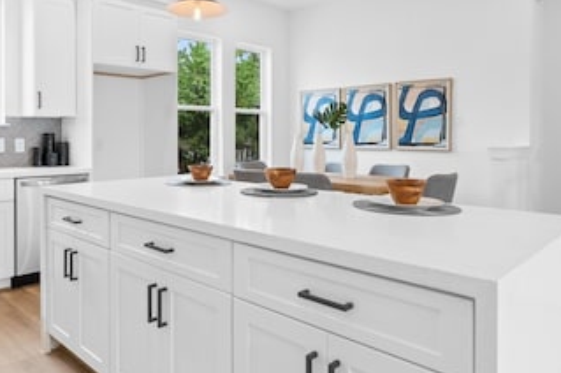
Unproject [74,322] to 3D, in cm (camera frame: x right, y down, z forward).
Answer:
(-99, 64, 224)

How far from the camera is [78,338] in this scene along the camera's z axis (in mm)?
2227

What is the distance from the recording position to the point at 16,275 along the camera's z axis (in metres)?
3.53

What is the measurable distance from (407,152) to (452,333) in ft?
15.2

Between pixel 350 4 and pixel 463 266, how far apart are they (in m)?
5.44

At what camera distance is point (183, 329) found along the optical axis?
1655 millimetres

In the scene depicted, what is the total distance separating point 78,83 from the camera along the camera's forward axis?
12.9 ft

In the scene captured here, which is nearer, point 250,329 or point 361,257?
point 361,257

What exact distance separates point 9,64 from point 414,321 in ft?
12.7

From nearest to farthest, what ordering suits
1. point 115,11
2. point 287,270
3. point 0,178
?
point 287,270
point 0,178
point 115,11

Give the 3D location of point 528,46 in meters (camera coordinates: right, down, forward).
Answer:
(2.28, -1.34, 4.69)

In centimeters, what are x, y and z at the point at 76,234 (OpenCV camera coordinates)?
(-96, 22, 216)

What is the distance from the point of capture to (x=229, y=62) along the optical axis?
18.8ft

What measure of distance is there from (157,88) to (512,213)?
12.7 feet

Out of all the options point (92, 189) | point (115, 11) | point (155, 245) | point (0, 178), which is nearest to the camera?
point (155, 245)

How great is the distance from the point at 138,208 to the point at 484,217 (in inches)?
47.0

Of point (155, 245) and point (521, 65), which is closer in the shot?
point (155, 245)

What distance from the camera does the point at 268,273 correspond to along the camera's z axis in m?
1.37

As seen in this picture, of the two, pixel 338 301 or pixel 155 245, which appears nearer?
pixel 338 301

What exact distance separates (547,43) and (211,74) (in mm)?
3581

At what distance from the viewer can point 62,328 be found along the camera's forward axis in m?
2.36

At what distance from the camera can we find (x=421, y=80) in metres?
5.40

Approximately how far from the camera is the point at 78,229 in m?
2.15
